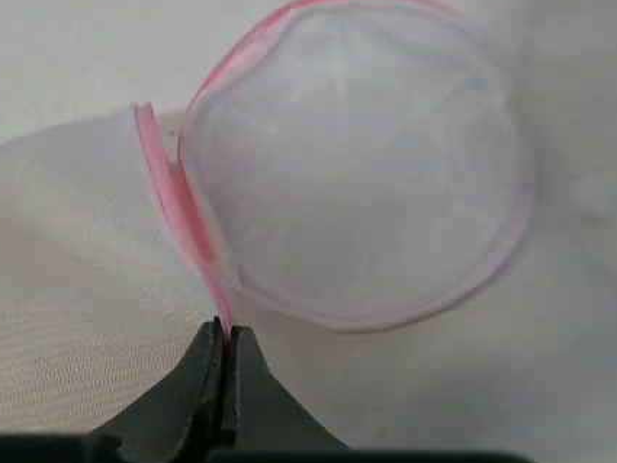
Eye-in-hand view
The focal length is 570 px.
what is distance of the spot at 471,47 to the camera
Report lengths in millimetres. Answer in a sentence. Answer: The range from the camera to the spot at 471,47 is 307 millimetres.
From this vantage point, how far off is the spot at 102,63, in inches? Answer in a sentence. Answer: The camera sees the spot at 102,63 at a depth of 11.8 inches.
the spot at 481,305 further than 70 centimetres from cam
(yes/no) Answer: no
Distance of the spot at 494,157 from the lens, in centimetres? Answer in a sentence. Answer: The estimated depth of the spot at 494,157 from the camera is 29.4 centimetres.
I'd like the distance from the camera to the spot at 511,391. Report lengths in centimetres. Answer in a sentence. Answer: Along the camera's viewing axis, the spot at 511,391 is 27.9 centimetres out.
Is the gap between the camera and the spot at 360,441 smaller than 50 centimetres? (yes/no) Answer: yes
